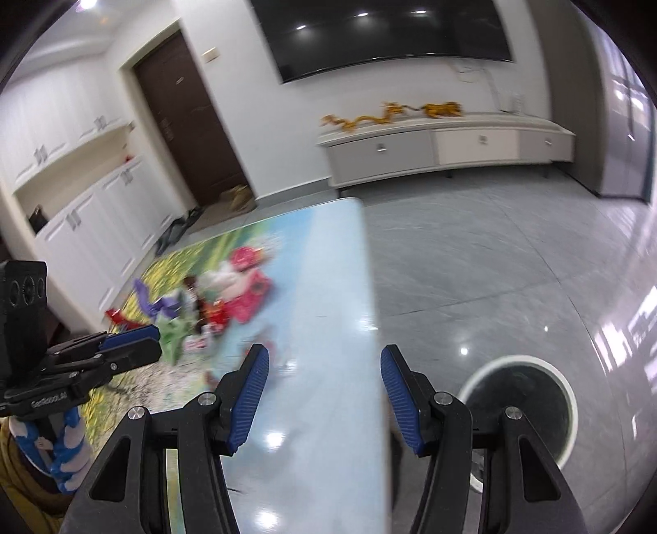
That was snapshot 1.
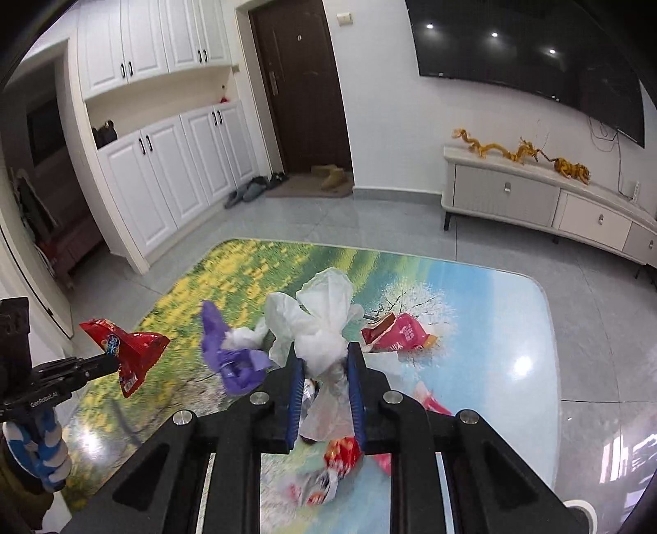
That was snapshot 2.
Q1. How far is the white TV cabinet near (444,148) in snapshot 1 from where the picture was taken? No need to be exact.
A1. 1.2 metres

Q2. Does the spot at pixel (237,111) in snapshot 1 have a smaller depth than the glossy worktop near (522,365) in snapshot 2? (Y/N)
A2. N

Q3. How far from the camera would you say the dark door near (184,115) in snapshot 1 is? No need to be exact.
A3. 1.7 metres

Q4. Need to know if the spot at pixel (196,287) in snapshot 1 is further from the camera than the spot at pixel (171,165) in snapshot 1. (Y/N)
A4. N

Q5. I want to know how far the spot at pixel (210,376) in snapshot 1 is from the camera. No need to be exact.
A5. 0.3 metres

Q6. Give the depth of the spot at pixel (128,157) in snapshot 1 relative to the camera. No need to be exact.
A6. 1.7 metres

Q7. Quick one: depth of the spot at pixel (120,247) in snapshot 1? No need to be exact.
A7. 1.5 metres

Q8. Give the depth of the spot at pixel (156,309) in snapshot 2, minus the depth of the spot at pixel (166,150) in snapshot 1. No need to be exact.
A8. -1.6 metres

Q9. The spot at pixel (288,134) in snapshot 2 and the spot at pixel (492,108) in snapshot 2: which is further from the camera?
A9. The spot at pixel (288,134) in snapshot 2

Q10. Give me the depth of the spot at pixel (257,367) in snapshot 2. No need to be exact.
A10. 0.2 metres

